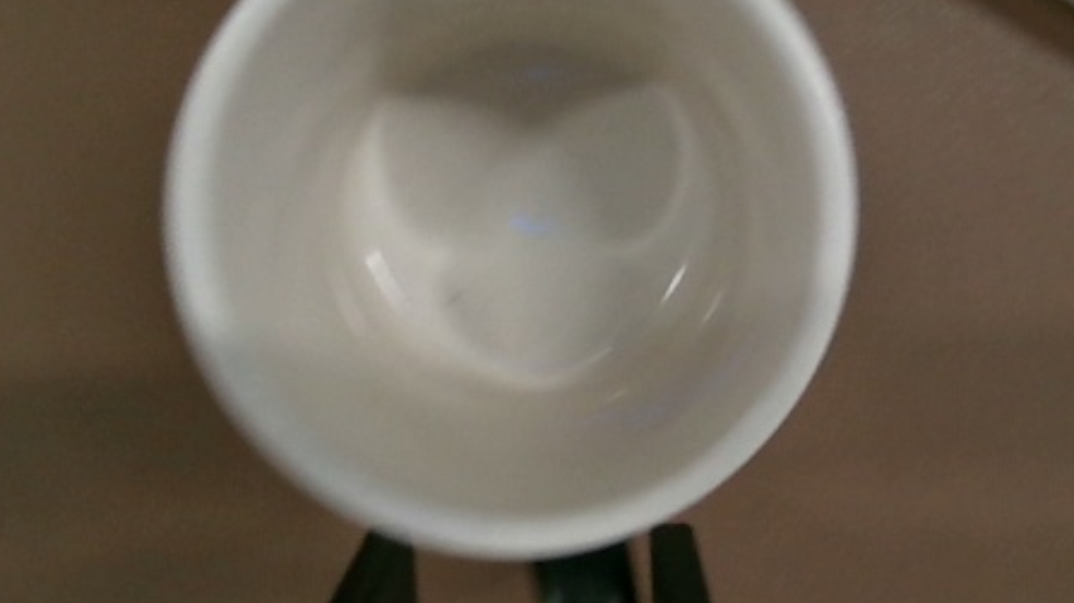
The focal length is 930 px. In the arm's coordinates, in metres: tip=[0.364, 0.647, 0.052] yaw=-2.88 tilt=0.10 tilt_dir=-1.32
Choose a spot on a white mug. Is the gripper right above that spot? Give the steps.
White mug: pixel (515, 203)
Spot straight below the gripper: (531, 565)
Offset right in the image ≈ -0.004 m
Offset up in the image ≈ 0.065 m
Image right, in the arm's axes = (cos(yaw), sin(yaw)) = (cos(-2.88), sin(-2.88)) = (-0.966, -0.259)
Image up, in the arm's axes = (-sin(yaw), cos(yaw)) = (0.259, -0.966)
Move = offset right × image right + offset up × image up = -0.004 × (-0.966, -0.259) + 0.065 × (0.259, -0.966) = (0.021, -0.062) m
New position = tip + move = (0.364, 0.647) + (0.021, -0.062) = (0.385, 0.585) m
Length of the move = √(0.021² + (-0.062)²) = 0.065 m
Lined up (within 0.02 m)? 0.065 ≥ 0.02, so no
